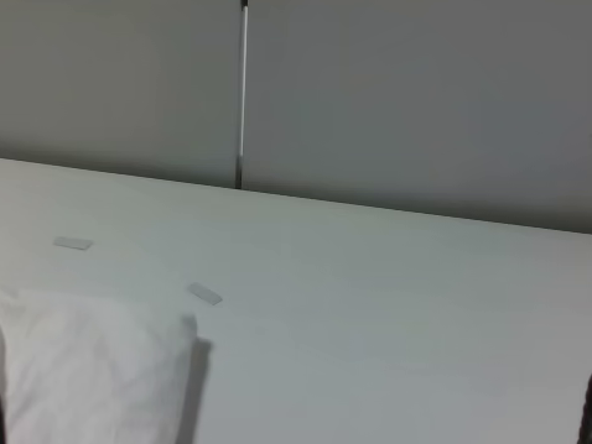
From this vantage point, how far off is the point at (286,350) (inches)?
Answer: 20.0
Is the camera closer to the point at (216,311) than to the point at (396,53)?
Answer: Yes
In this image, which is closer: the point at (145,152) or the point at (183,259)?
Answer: point at (183,259)
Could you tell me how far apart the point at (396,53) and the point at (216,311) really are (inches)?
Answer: 10.5
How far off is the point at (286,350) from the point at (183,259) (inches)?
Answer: 5.2
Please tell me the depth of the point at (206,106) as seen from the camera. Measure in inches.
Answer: 26.7
